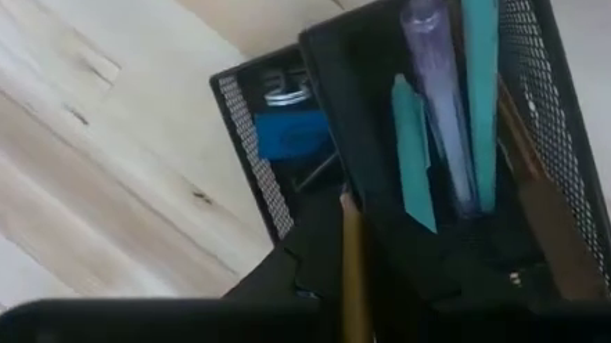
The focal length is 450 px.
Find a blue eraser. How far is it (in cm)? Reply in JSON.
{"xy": [286, 137], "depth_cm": 18.8}
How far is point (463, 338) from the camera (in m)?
0.049
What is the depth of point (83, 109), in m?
0.225
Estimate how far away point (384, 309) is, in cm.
7.9
